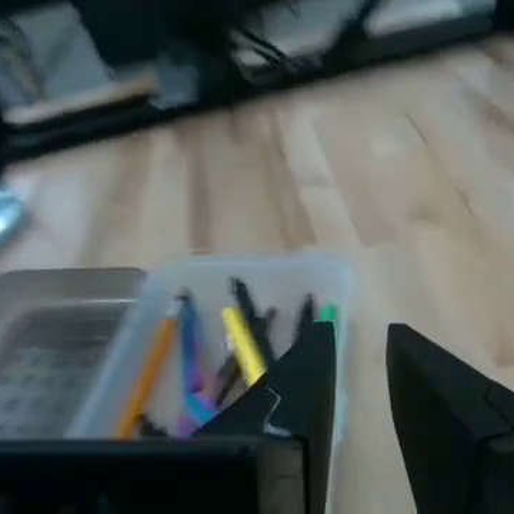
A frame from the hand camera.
- What lateral offset separates the box near (244, 269) from the gripper's fingertips? Tell me briefly.
- 6.8 centimeters left, more or less.
- how far in front of the tool tip is the box near (244, 269), along the approach
Tell me briefly.
- Approximately 23.8 centimeters.
